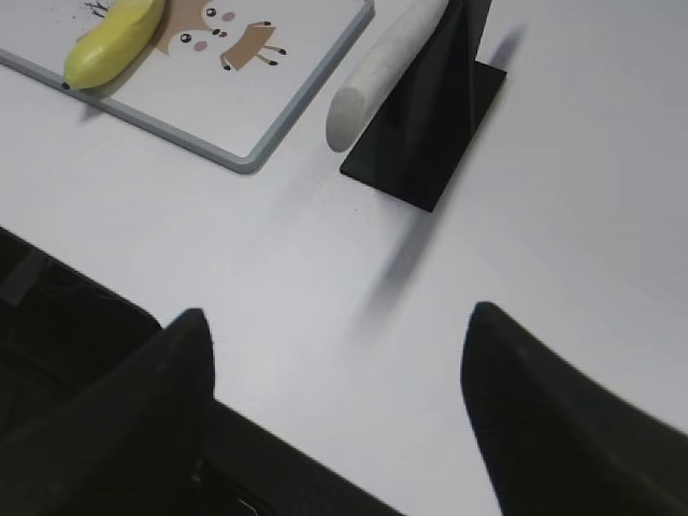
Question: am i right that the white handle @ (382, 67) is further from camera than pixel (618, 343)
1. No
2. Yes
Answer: 1

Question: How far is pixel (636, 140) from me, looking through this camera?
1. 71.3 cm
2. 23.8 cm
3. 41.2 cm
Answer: 3

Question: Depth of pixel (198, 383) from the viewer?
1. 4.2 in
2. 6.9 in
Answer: 1

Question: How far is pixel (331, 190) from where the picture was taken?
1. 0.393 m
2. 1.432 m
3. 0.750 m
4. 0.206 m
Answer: 1

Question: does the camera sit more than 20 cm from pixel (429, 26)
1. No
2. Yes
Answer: 2

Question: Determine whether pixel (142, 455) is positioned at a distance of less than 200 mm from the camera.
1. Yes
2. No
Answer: 1

